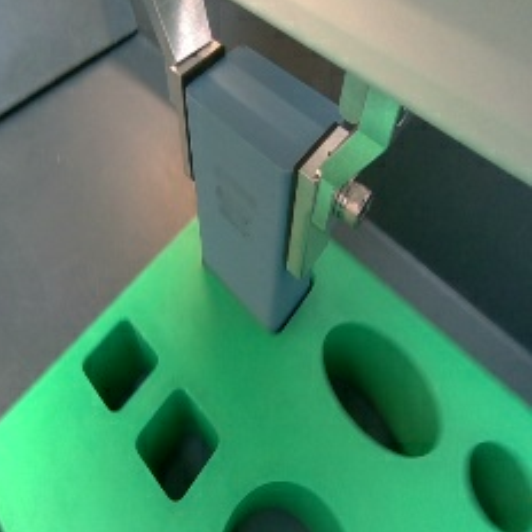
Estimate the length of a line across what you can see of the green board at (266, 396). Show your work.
Physical size ≈ 21.3 cm
Edge pixels: (26, 396), (512, 396)
Apparent size = 512 − 26 = 486 px
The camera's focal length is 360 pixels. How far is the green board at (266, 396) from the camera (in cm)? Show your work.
Distance from the camera = focal length × physical size / apparent size = 360 × 21.3 / 486 = 15.8 cm
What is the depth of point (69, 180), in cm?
27.9
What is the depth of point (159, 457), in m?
0.176
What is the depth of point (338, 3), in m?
0.070
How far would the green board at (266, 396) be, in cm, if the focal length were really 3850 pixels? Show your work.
Distance from the camera = focal length × physical size / apparent size = 3850 × 21.3 / 486 = 168.7 cm
